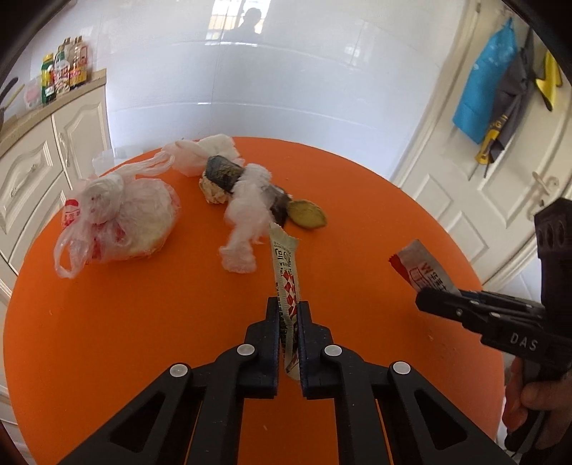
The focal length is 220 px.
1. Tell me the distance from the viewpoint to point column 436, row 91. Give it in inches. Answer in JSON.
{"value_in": 32.3}
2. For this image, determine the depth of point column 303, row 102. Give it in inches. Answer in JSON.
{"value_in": 33.6}
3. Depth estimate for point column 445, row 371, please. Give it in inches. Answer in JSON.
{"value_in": 6.5}
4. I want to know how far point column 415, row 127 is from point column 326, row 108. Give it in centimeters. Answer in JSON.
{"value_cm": 59.1}
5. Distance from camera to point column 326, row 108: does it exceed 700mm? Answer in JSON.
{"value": true}
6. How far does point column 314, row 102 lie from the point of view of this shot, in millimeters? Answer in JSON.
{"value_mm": 859}
